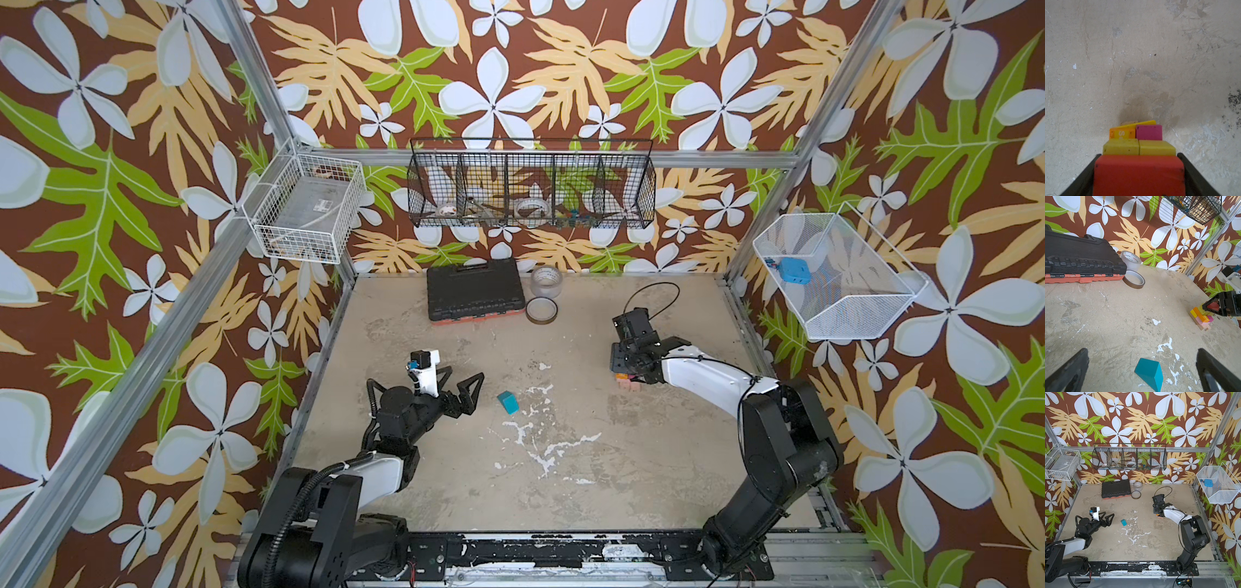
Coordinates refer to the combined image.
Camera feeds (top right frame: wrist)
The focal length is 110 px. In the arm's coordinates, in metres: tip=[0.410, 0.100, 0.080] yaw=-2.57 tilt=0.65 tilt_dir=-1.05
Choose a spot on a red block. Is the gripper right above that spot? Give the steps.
Red block: pixel (1139, 174)
Where the gripper would land: (1137, 160)
Offset right in the picture ≈ -0.001 m
Offset up in the picture ≈ 0.001 m
Picture right, in the arm's axes = (cos(yaw), sin(yaw)) = (cos(-2.57), sin(-2.57)) = (-0.841, -0.541)
Picture up, in the arm's axes = (-sin(yaw), cos(yaw)) = (0.541, -0.841)
Move = offset right × picture right + offset up × picture up = -0.001 × (-0.841, -0.541) + 0.001 × (0.541, -0.841) = (0.001, 0.000) m
Goal = tip + move = (0.410, 0.100) + (0.001, 0.000) = (0.411, 0.100) m
Length of the move = √(0.001² + 0.000²) = 0.001 m
Lined up (within 0.02 m)? 0.001 < 0.02, so yes
